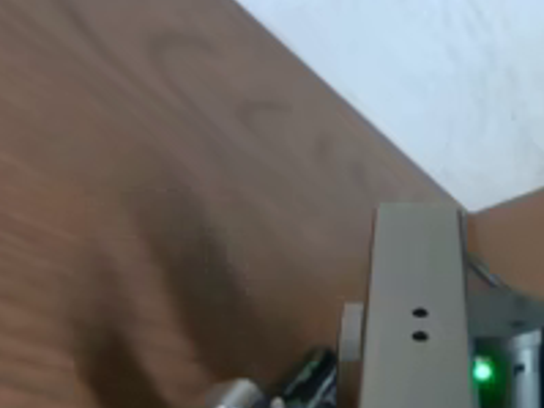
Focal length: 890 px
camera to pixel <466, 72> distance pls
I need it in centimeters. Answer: 88.4 centimeters
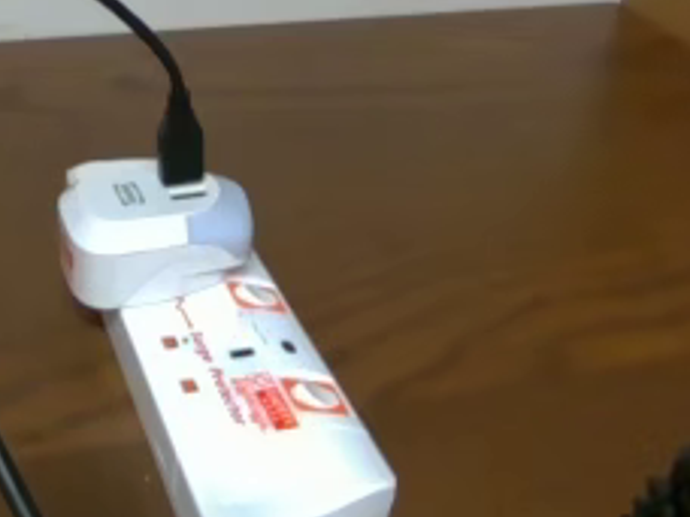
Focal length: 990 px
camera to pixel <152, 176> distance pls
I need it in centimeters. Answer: 36.6 centimeters
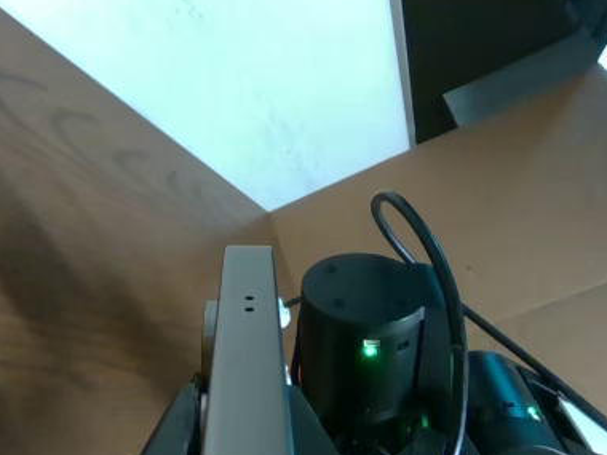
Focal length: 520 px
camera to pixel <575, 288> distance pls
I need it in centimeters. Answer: 103.4 centimeters
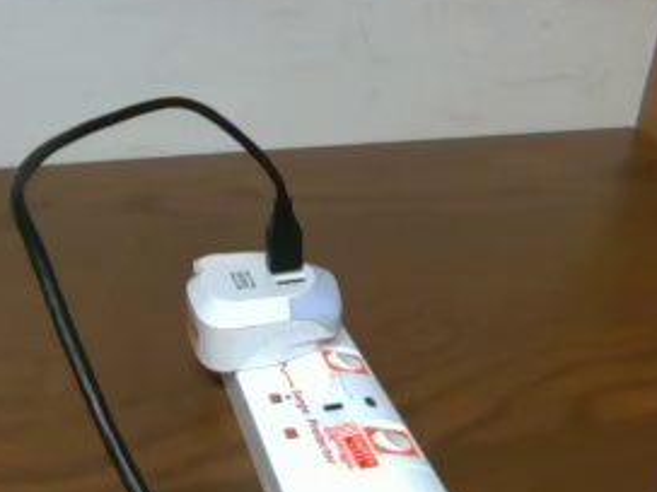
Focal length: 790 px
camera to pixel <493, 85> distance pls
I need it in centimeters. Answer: 69.6 centimeters
